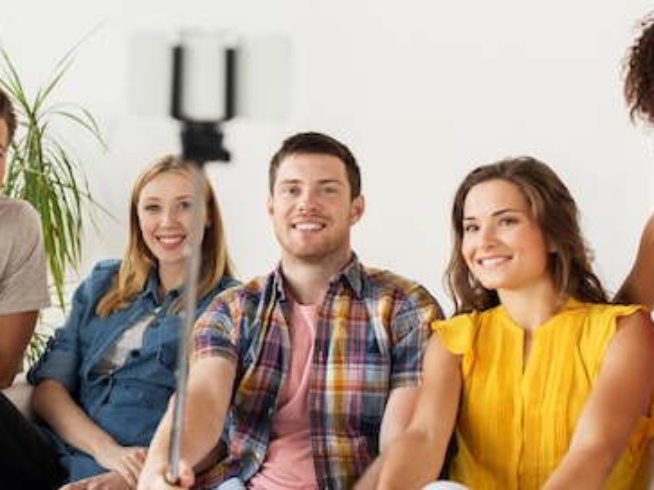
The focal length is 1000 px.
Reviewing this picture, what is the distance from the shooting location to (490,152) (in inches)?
115

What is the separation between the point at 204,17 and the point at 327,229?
1595mm

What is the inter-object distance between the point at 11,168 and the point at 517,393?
202 centimetres

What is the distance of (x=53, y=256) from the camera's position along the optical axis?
9.92ft

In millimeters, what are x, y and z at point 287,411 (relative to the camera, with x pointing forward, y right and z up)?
(1736, -69, -292)

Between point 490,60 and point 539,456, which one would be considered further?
point 490,60

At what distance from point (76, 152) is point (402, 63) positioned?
1.13m

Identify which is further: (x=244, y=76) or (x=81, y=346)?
(x=81, y=346)

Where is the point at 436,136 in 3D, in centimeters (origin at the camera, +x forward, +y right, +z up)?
(296, 32, 32)

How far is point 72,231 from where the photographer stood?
3.13 m

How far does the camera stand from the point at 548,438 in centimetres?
148

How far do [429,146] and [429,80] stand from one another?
0.63ft

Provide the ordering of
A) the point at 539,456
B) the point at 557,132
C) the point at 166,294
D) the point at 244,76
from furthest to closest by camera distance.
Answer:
the point at 557,132 → the point at 166,294 → the point at 539,456 → the point at 244,76

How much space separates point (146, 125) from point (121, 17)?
1.19 ft

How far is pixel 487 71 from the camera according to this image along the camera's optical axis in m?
2.89

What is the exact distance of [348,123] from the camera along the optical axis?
3.03 m

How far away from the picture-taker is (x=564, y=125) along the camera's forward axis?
283 centimetres

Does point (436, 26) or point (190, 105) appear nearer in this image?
point (190, 105)

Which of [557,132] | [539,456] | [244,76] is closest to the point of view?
[244,76]

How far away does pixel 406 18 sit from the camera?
2.96m

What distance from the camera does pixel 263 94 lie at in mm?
760

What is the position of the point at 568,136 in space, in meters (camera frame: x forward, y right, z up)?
(2.83, 0.67, 0.30)

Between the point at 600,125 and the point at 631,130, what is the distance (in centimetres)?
8
